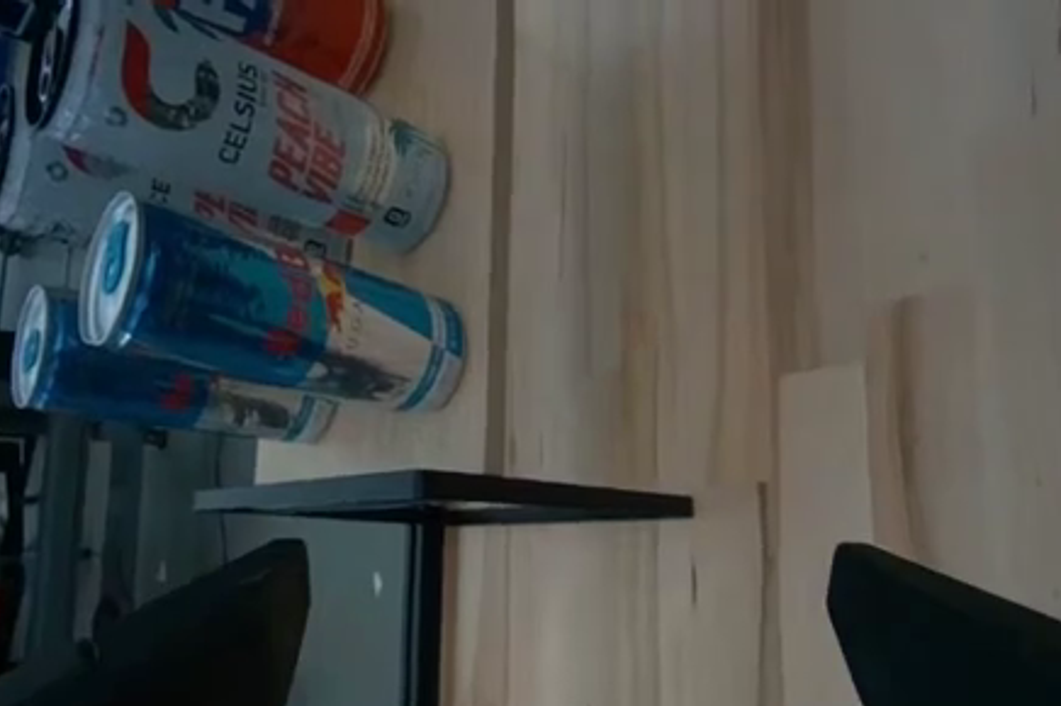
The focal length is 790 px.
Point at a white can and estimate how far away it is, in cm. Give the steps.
Pixel: (164, 98)
Endpoints: (39, 48), (445, 193)
Apparent span = sqrt((445 - 39)**2 + (193 - 48)**2) = 431 px
Actual span ~ 15.5 cm
Distance = focal length * actual span / apparent span = 790 * 15.5 / 431 = 28.4 cm
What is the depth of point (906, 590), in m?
0.088
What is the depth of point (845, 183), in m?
0.368
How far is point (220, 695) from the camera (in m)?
0.080
